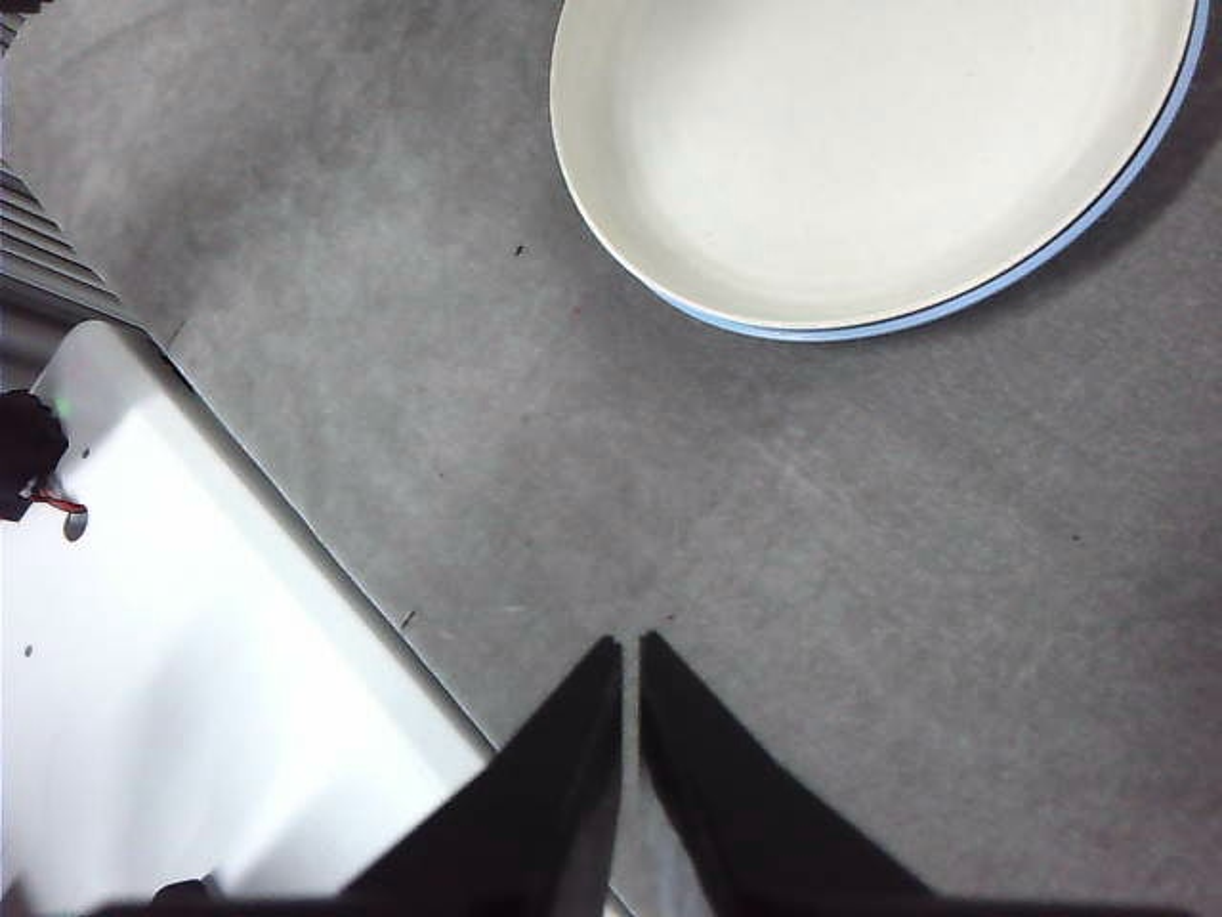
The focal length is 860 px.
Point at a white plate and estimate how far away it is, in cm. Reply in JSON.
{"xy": [816, 170], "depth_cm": 29.9}
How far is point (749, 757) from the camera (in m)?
0.086
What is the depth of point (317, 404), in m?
0.393
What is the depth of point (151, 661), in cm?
40.2
